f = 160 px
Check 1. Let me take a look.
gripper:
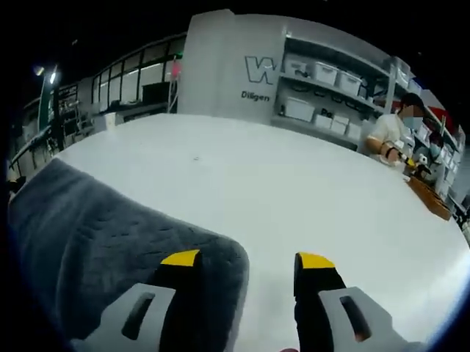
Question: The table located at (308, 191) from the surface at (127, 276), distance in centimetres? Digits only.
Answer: 29.9

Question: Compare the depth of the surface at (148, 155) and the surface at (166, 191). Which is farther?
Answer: surface at (148, 155)

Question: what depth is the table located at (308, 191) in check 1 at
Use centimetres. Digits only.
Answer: 27.3

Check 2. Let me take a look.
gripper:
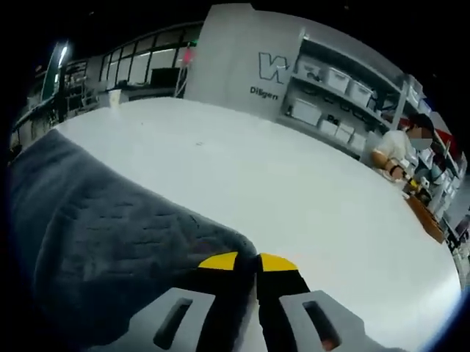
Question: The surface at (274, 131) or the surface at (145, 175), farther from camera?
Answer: surface at (274, 131)

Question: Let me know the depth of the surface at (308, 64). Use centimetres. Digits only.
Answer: 137.7

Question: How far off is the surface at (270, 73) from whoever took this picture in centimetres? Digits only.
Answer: 195.3

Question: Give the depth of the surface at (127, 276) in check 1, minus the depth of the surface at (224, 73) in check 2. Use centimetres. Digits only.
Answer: -194.4

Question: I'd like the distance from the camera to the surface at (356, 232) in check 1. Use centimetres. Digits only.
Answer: 18.5

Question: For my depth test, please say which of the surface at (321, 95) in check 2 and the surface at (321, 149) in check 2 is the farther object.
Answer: surface at (321, 95) in check 2

